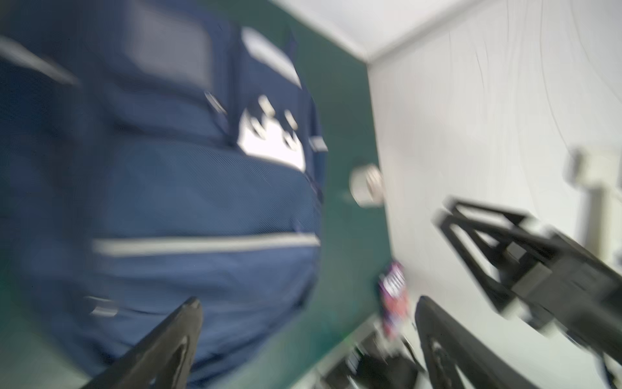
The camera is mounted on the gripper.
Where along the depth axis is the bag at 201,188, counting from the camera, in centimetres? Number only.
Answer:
23.3
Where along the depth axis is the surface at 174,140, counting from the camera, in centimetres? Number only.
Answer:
22.7
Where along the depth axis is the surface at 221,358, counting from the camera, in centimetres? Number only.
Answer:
23.9
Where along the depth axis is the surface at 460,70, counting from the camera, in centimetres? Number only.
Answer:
56.3
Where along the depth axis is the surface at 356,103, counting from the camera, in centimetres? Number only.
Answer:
63.9
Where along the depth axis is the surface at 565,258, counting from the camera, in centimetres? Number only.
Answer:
16.3
